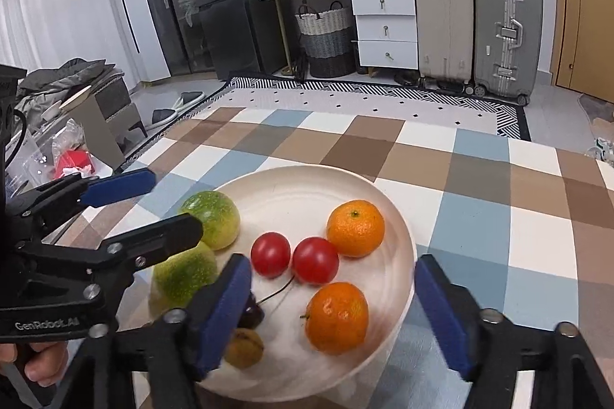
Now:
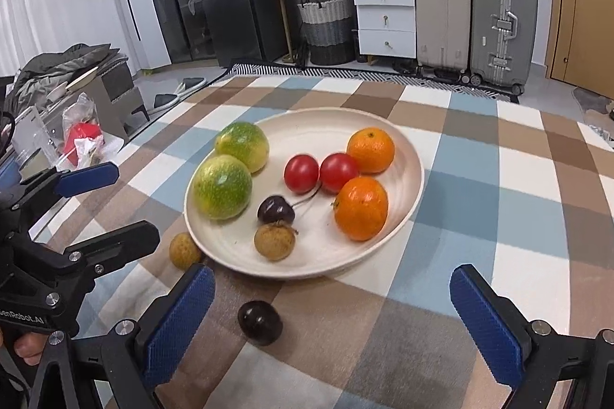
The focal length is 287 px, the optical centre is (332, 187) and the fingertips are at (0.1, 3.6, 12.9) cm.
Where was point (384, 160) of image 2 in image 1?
[370, 245]
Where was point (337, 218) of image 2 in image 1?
[308, 332]
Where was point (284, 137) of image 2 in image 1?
[260, 198]
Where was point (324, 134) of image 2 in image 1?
[306, 197]
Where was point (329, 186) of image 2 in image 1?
[303, 278]
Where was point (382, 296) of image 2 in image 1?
out of view
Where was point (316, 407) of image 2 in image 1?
out of view
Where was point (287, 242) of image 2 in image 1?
[253, 355]
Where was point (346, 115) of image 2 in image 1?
[330, 174]
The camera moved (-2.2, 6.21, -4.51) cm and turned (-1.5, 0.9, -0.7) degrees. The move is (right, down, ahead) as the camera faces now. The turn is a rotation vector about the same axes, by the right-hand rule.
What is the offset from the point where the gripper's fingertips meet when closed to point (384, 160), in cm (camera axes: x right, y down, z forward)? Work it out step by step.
Match in image 1: (370, 245)
Lens distortion: small
Without the rotation = (370, 245) rotated by (1.5, -0.9, 0.7) degrees = (365, 238)
Shift in y = 238 − 160 = 78 px
Pixels from centre = 238 − 187 = 51 px
Depth = (focal length × move down − pixels from centre × move ahead) / shift = (287 × 6.21 − 51 × (-4.51)) / 78 = (1782.27 − (-230.01)) / 78 = 2012.28 / 78 = 25.8 cm
Right of the camera = (x − centre x) × depth / focal length = (384 − 332) × 25.8 / 287 = 4.7 cm
Down from the camera = (y − centre y) × depth / focal length = (160 − 187) × 25.8 / 287 = -2.4 cm
From the fingertips = (right, down, depth) − fingertips = (4.7, -2.4, 25.8) − (0.1, 3.6, 12.9) = (4.6, -6.0, 12.9) cm
Between the fingers? no
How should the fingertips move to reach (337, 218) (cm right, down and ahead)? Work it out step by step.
Match in image 1: (308, 332)
Lens distortion: too large to triangulate
Depth by eye ≈ 20.7 cm
Right of the camera = (x − centre x) × depth / focal length = (337 − 332) × 20.7 / 287 = 0.4 cm
Down from the camera = (y − centre y) × depth / focal length = (218 − 187) × 20.7 / 287 = 2.2 cm
From the fingertips = (right, down, depth) − fingertips = (0.4, 2.2, 20.7) − (0.1, 3.6, 12.9) = (0.3, -1.4, 7.8) cm
Between the fingers? no
